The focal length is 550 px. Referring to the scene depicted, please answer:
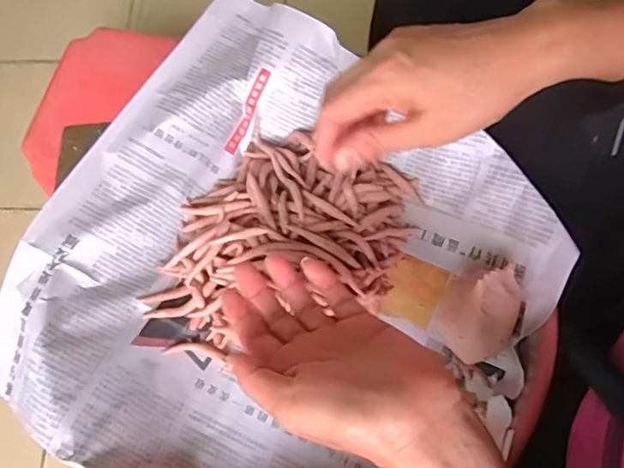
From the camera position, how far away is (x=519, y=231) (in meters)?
0.388

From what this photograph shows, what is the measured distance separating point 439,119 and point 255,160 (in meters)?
0.184

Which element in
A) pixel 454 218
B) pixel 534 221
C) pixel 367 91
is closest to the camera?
pixel 367 91

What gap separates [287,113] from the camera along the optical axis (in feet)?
1.501

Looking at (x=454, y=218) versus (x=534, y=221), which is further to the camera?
(x=454, y=218)

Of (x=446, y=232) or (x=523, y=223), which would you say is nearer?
(x=523, y=223)

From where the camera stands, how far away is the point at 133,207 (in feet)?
1.389

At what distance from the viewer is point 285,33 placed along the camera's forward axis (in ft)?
1.447

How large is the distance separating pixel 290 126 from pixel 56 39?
87.3 cm

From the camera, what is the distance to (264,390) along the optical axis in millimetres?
284

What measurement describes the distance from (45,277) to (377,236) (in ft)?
0.805

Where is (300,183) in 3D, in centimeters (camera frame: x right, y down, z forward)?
(-0.9, -3.9, 42.5)

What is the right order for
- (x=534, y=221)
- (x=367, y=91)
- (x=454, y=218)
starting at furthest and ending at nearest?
(x=454, y=218) → (x=534, y=221) → (x=367, y=91)

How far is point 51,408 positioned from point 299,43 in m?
0.319

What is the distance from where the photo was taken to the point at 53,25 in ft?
3.756

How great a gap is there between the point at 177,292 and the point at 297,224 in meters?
0.108

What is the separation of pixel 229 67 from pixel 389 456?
327 millimetres

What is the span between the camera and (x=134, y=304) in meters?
0.411

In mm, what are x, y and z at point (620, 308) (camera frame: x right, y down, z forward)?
(203, 49, 363)

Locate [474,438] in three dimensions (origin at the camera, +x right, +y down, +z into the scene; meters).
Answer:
(0.077, 0.097, 0.261)

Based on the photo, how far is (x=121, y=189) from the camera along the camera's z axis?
1.397ft

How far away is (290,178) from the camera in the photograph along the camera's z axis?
16.90 inches

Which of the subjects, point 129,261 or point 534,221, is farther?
point 129,261
